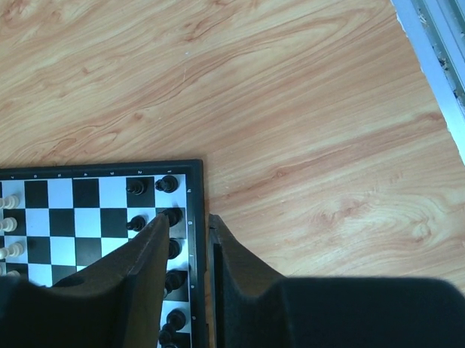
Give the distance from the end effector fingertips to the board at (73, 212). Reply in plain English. The separation between the fingertips and the board at (73, 212) measures 243 mm.
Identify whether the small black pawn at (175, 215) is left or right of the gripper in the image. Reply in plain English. Relative to my fingers, the small black pawn at (175, 215) is on my left.
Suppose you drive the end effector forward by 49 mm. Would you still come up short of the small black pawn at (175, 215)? Yes
